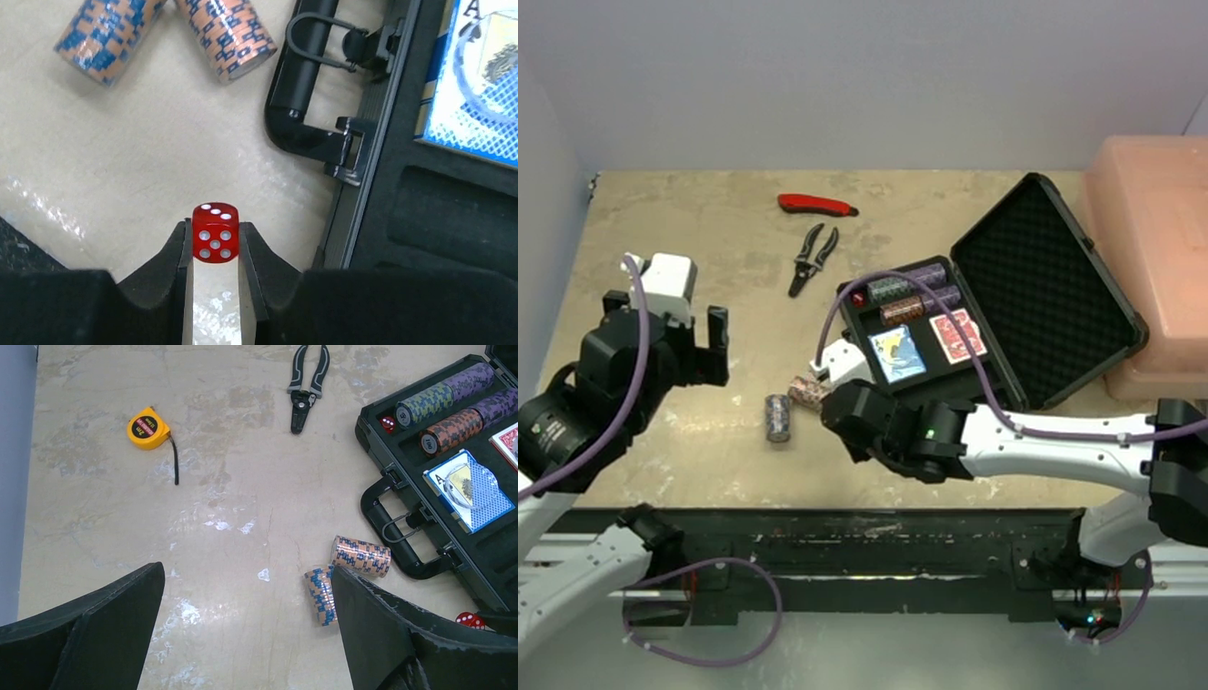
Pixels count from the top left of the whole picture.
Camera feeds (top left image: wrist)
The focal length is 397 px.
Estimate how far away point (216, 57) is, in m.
0.228
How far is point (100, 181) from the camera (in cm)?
25.3
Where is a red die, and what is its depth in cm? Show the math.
Position in the image: (216, 229)
Opposite edges: (215, 201), (215, 263)
Size in the image = 263 − 201 = 62 px
Actual size ≈ 2.3 cm
Depth = focal length × actual size / size in the image = 397 × 2.3 / 62 = 14.7 cm
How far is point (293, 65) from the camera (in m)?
0.240
